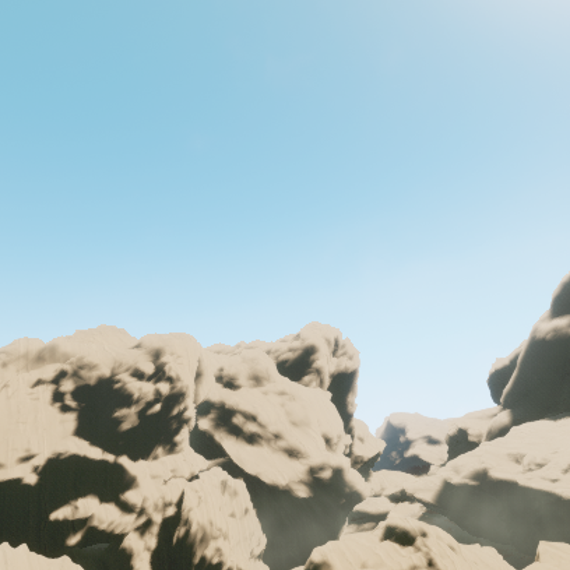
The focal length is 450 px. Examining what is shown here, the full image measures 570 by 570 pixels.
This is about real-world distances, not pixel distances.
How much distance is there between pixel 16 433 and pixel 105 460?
11.5 m

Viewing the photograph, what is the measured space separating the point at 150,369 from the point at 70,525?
68.0ft

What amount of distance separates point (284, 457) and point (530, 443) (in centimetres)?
3849

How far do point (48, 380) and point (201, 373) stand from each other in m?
23.1

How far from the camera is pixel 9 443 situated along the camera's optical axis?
5454 centimetres

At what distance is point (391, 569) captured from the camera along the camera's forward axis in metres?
38.2

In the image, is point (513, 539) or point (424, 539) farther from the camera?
point (513, 539)

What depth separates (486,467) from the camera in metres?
70.6

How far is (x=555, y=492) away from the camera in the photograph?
6061 centimetres

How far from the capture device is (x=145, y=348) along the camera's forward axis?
72862mm

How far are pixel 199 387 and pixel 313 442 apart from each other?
74.3 feet

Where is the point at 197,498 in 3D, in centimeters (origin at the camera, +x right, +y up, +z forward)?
(-1114, -2602, 5793)

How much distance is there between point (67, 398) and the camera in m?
63.7

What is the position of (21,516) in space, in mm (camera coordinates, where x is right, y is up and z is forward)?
(-30279, -26016, 52534)

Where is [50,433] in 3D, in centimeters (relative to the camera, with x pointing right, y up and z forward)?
(-3082, -1908, 5922)

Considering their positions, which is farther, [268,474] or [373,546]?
[268,474]

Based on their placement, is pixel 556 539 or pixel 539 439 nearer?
pixel 556 539

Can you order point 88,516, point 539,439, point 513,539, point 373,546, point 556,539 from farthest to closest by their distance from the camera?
point 539,439
point 513,539
point 556,539
point 88,516
point 373,546

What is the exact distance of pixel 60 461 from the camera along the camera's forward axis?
185 ft

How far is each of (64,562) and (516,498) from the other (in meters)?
56.7

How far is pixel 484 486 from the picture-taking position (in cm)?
6937

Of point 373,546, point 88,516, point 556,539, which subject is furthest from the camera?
point 556,539

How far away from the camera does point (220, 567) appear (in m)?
57.8
